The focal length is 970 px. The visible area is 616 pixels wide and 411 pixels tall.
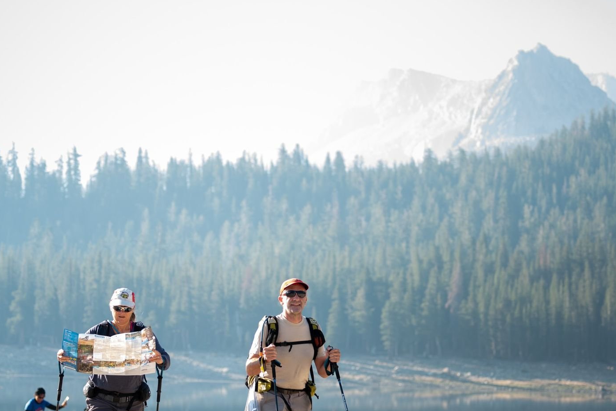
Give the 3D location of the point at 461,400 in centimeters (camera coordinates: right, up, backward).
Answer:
(1148, -1456, -7234)

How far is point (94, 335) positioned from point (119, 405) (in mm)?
873

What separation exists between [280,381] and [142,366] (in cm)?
165

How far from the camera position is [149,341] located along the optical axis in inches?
443

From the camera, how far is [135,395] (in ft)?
37.3

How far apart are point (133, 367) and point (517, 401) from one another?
65.3m

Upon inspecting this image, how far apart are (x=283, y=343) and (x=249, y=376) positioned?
563 millimetres

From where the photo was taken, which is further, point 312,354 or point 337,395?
point 337,395

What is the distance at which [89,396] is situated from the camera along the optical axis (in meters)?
11.3

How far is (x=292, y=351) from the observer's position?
10869 millimetres

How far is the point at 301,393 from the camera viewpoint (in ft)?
35.9

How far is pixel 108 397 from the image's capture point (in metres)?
11.3

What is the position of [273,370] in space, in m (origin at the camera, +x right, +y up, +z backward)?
(-0.38, -1.82, -10.67)

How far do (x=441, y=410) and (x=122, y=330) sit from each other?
50.2 metres

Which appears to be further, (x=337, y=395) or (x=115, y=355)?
(x=337, y=395)

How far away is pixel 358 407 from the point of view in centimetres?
6243

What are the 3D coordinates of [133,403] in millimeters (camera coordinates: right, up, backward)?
(-2043, -2328, -11341)

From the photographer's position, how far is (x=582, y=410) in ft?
207

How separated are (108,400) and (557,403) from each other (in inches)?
2533

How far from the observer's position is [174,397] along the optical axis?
227ft
